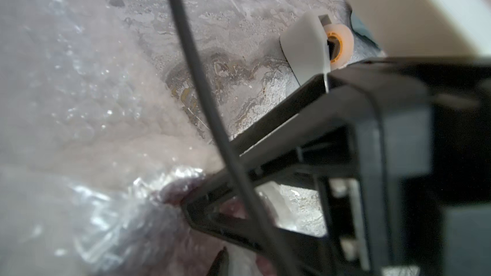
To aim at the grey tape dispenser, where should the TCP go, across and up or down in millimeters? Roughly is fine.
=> 63 millimetres right, 82 millimetres up
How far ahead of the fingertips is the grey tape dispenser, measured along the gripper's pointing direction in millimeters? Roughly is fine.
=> 189 millimetres
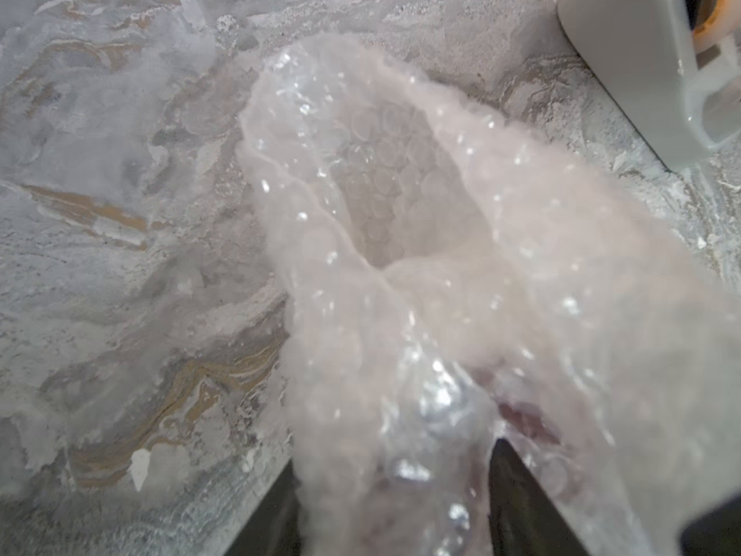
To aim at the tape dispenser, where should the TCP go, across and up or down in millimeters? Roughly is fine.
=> 122 millimetres right, 82 millimetres up
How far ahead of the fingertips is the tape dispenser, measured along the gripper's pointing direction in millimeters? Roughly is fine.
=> 150 millimetres
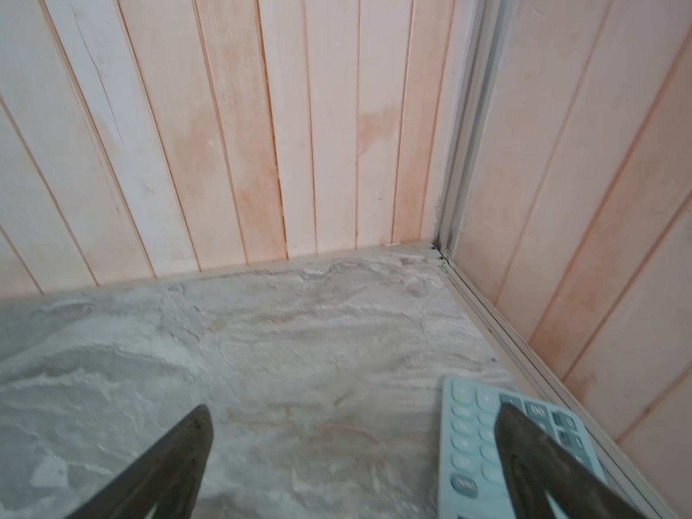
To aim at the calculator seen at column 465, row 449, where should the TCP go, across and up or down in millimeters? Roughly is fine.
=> 83 millimetres right, 138 millimetres down
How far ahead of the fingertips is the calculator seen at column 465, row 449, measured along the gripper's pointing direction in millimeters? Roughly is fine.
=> 77 millimetres
